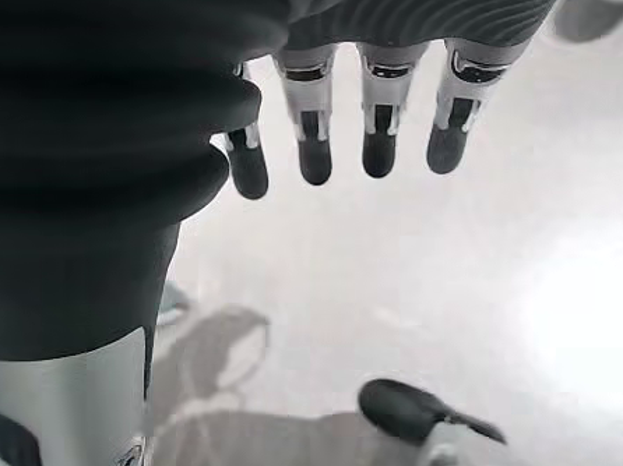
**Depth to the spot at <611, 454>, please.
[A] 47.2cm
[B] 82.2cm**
A

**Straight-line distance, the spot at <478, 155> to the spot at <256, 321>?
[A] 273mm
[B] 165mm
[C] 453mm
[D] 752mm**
C

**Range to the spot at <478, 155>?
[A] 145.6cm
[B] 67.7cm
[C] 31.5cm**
B

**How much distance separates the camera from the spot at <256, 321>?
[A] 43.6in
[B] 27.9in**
B

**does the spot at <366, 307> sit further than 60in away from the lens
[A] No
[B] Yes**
A

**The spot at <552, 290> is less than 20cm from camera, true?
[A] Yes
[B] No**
B

